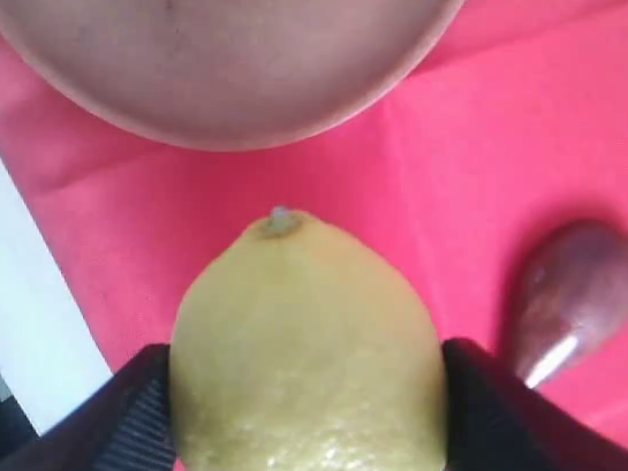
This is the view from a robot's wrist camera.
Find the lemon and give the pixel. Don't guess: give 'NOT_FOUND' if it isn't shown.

[309, 351]

